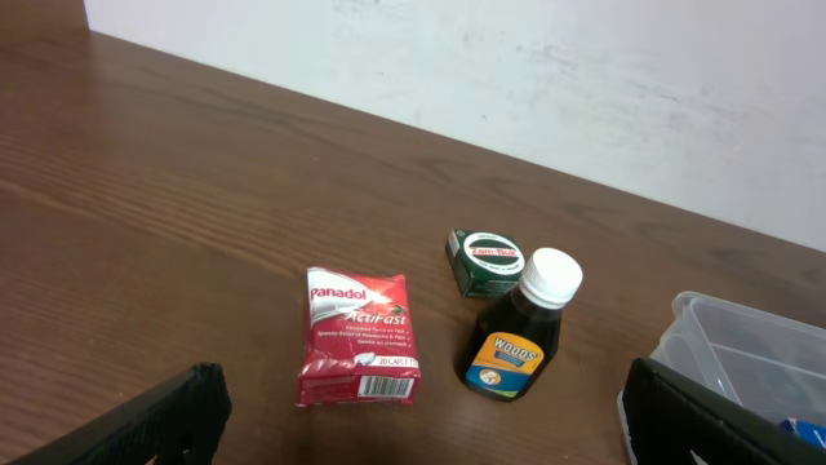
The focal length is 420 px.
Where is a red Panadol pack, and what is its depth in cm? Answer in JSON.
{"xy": [359, 368], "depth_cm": 23.8}
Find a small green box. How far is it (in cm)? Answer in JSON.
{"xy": [485, 257], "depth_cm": 35.9}
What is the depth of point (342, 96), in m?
0.618
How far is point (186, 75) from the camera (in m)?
0.575
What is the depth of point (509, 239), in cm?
38.5
